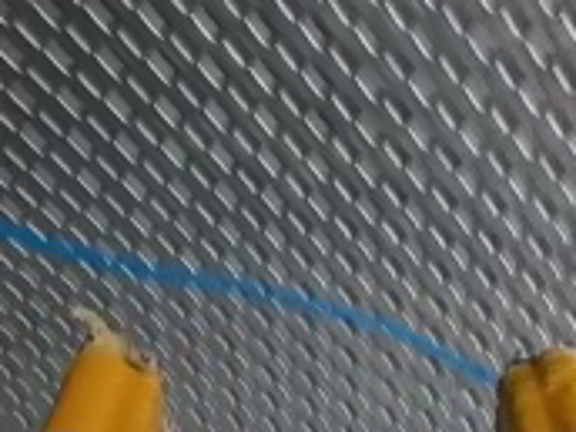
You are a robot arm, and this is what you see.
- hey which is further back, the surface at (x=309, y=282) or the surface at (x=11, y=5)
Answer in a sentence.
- Comparing how far the surface at (x=309, y=282) and the surface at (x=11, y=5) are from the camera, the farther is the surface at (x=309, y=282).
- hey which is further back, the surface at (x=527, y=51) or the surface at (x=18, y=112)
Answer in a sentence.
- Comparing how far the surface at (x=527, y=51) and the surface at (x=18, y=112) are from the camera, the farther is the surface at (x=18, y=112).
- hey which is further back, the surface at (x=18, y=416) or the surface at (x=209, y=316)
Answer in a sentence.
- Comparing how far the surface at (x=18, y=416) and the surface at (x=209, y=316) are from the camera, the farther is the surface at (x=18, y=416).
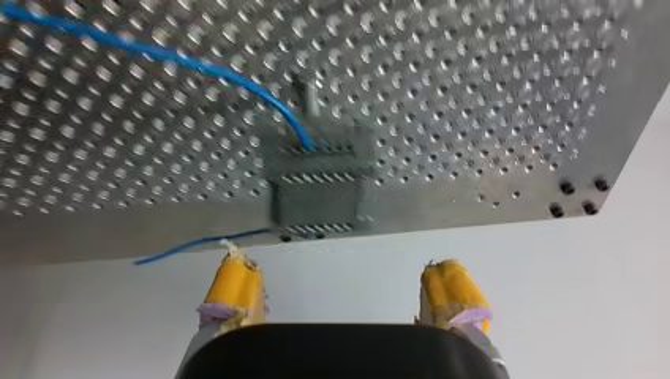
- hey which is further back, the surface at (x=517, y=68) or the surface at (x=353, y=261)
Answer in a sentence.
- Comparing how far the surface at (x=517, y=68) and the surface at (x=353, y=261) are from the camera, the farther is the surface at (x=353, y=261).
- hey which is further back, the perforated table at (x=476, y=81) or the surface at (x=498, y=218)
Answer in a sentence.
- Comparing how far the perforated table at (x=476, y=81) and the surface at (x=498, y=218) are from the camera, the farther is the surface at (x=498, y=218).
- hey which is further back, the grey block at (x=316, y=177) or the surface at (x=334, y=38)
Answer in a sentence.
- Comparing how far the grey block at (x=316, y=177) and the surface at (x=334, y=38) are from the camera, the farther is the grey block at (x=316, y=177).
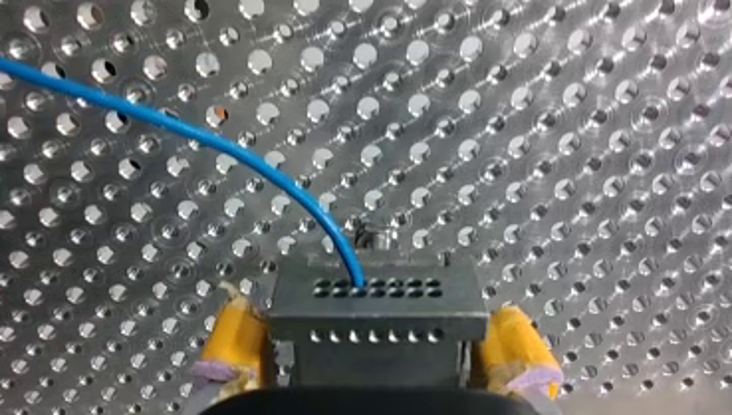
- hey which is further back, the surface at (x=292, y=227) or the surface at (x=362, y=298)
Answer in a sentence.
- Comparing how far the surface at (x=292, y=227) and the surface at (x=362, y=298) are from the camera, the farther is the surface at (x=292, y=227).
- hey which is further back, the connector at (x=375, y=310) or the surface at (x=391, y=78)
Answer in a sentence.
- Comparing how far the connector at (x=375, y=310) and the surface at (x=391, y=78) are from the camera, the farther is the surface at (x=391, y=78).
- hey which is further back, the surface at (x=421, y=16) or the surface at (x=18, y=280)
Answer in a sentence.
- Comparing how far the surface at (x=421, y=16) and the surface at (x=18, y=280) are from the camera, the farther is the surface at (x=18, y=280).
